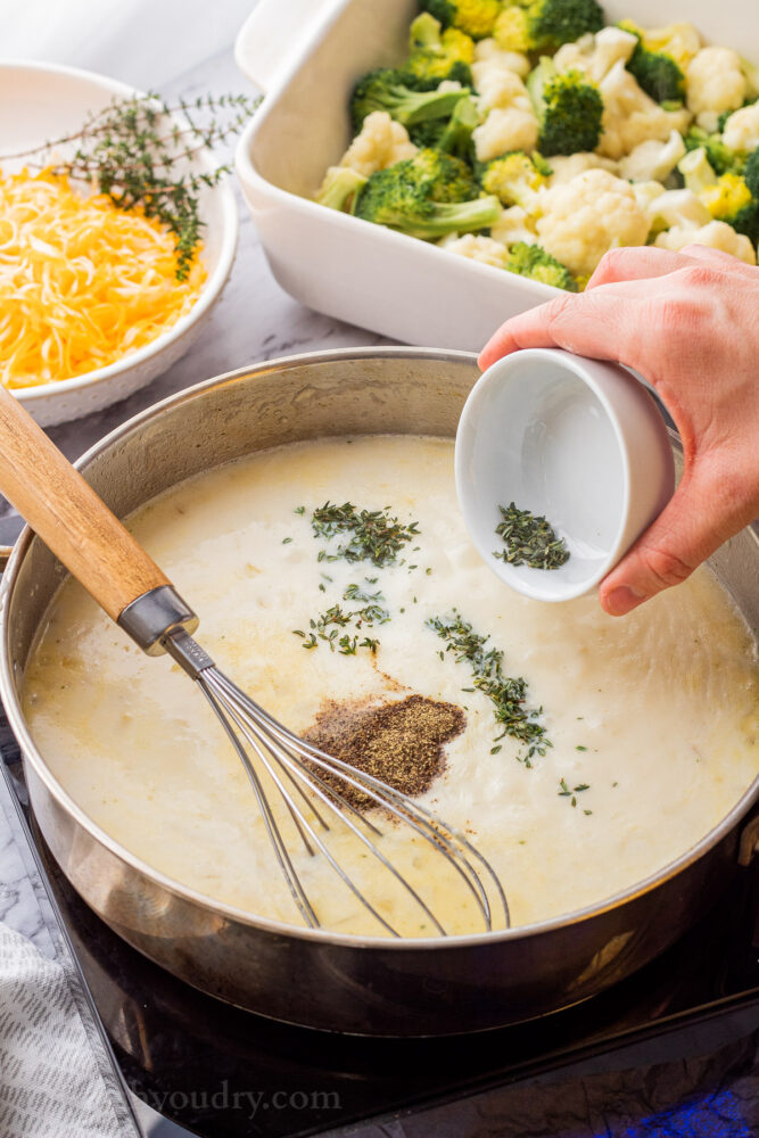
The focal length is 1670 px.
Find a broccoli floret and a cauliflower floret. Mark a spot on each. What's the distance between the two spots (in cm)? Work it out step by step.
Broccoli floret: at (427, 197), depth ≈ 78.1 cm
Cauliflower floret: at (590, 220), depth ≈ 74.1 cm
Gap in the image plane ≈ 7.3 cm
Depth gap = 78.1 - 74.1 = 4.0 cm
Straight-line distance = √(gap in the image plane² + depth gap²) = √(7.3² + 4.0²) = 8.3 cm
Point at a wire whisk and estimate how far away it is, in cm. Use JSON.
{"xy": [324, 801], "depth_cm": 55.2}
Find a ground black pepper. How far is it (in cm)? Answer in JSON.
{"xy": [388, 742], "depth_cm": 58.0}
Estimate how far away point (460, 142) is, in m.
0.830
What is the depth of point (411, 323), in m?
0.749
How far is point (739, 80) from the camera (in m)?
0.829
